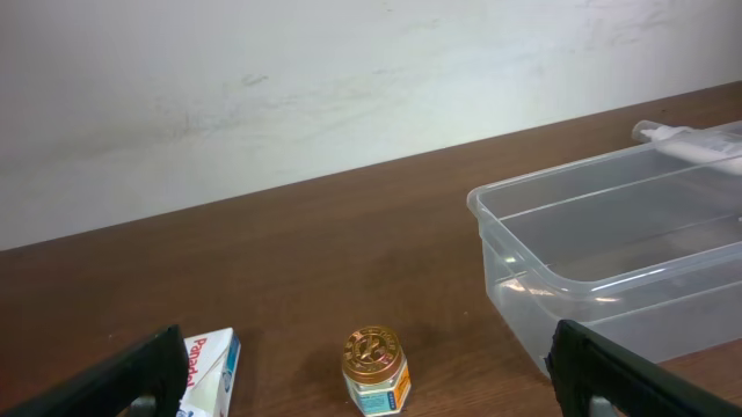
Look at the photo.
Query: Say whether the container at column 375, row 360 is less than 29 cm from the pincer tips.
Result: Yes.
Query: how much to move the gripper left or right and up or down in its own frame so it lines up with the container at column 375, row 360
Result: 0.2 cm to the right; 11.7 cm down.
